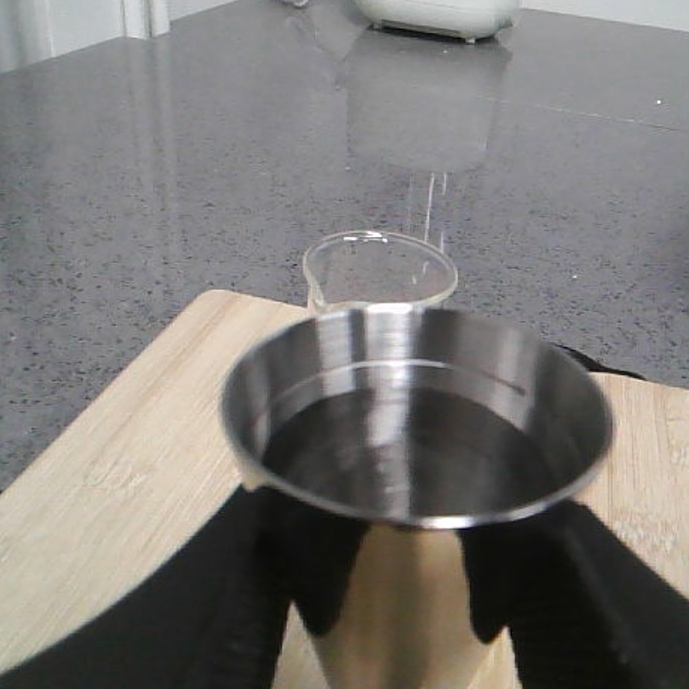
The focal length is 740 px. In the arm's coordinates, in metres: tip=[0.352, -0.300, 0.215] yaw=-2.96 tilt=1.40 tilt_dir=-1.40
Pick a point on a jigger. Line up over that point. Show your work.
Jigger: pixel (421, 421)
Where the gripper would land: (403, 508)
Gap right in the picture ≈ 0.002 m
Gap up in the picture ≈ 0.004 m
Picture right, in the arm's axes = (cos(yaw), sin(yaw)) = (cos(-2.96), sin(-2.96)) = (-0.984, -0.181)
Picture up, in the arm's axes = (-sin(yaw), cos(yaw)) = (0.181, -0.984)
Move = gap right × picture right + gap up × picture up = 0.002 × (-0.984, -0.181) + 0.004 × (0.181, -0.984) = (-0.001, -0.004) m
Goal = tip + move = (0.352, -0.300) + (-0.001, -0.004) = (0.351, -0.304) m
Length of the move = √((-0.001)² + (-0.004)²) = 0.004 m
Lined up before moving (within 0.02 m)? 0.004 < 0.02, so yes
